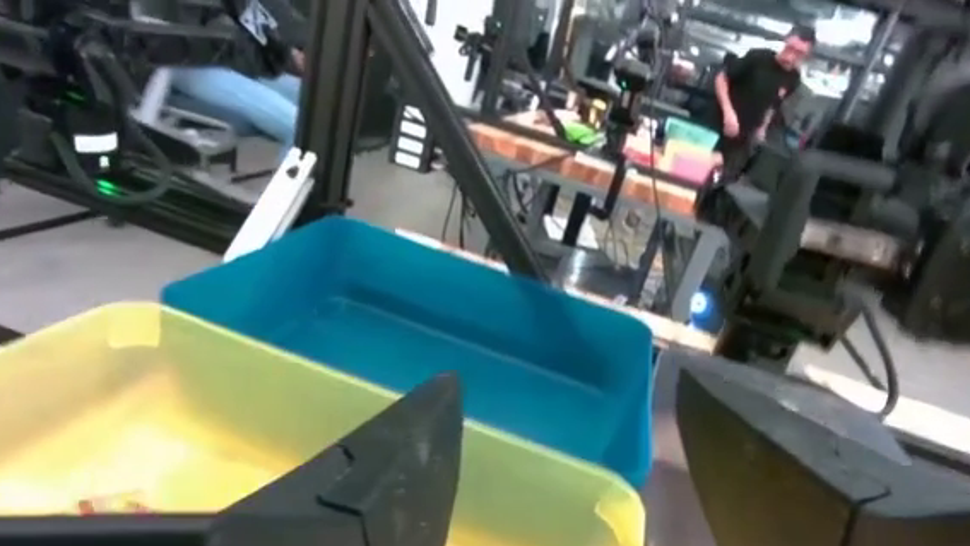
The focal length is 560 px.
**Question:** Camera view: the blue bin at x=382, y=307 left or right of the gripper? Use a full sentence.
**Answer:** The blue bin at x=382, y=307 is positioned to the gripper's left.

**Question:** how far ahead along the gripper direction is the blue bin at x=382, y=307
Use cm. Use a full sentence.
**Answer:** The along-axis distance from the fingertips to the blue bin at x=382, y=307 works out to 31.1 centimeters.

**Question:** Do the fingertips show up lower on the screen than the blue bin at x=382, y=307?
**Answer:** Yes.

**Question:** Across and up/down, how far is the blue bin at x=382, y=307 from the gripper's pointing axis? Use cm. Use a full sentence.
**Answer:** It's 12.7 centimeters left and 9.9 centimeters down in the gripper's frame.

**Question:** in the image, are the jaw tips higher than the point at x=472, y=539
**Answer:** Yes.

